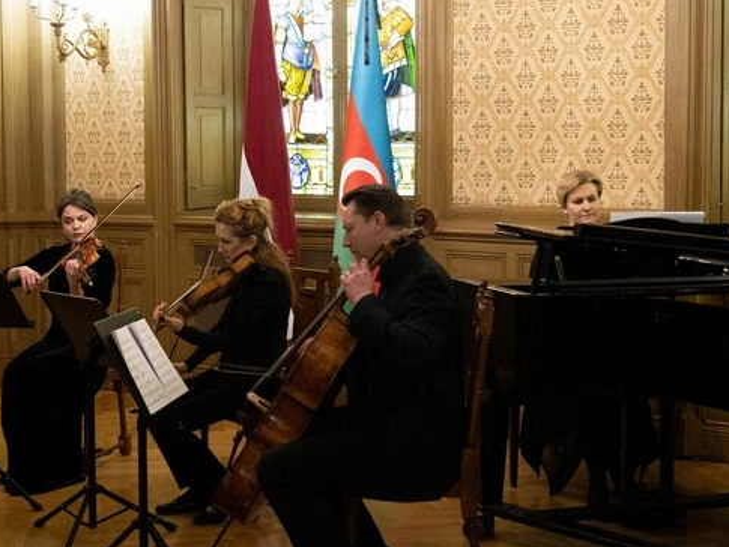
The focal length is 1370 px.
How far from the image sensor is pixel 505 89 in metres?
7.05

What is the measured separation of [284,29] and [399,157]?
1.26m

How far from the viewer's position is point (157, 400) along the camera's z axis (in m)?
4.38

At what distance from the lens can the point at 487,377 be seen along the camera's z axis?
4963 mm

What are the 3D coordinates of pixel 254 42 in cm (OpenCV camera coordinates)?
(-62, -130, 766)

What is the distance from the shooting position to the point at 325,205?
28.0 ft

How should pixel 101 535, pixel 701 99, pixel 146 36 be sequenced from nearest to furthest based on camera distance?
pixel 101 535 < pixel 701 99 < pixel 146 36

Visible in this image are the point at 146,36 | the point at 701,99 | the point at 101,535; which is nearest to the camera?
the point at 101,535

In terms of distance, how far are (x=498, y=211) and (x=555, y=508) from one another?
1.95m

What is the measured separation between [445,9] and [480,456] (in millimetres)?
3141

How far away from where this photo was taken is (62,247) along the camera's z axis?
6135 millimetres

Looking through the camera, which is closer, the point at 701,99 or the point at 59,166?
the point at 701,99

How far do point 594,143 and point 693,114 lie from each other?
54 cm

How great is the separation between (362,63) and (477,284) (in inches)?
110

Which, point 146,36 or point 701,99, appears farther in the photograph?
point 146,36

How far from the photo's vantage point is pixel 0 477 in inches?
239

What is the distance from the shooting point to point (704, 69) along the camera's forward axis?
6449 millimetres

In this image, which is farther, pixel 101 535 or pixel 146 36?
pixel 146 36

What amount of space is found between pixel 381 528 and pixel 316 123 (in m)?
3.52

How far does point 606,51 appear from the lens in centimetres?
672

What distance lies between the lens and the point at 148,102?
8.39 meters

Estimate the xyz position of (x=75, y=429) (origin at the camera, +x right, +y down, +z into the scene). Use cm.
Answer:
(-126, 67, 600)

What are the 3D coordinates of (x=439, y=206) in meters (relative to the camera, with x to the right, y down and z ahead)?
(0.40, -0.36, 7.28)
